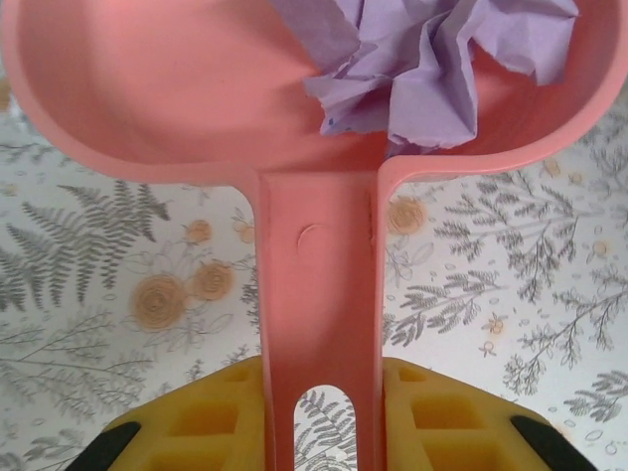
1. Need depth of the surface at (592,433) from the camera. Roughly is fine.
9 inches
2. nearer the camera? the surface at (534,278) or the surface at (155,128)
The surface at (155,128)
3. In this picture, how far from the camera is the surface at (536,83)? Roughly is fine.
4 inches
4. What distance is the surface at (380,213) from the camera at? Roughly is fine.
3 inches
5. How much distance separates the camera from the surface at (221,321)? Roughly is fine.
11 inches
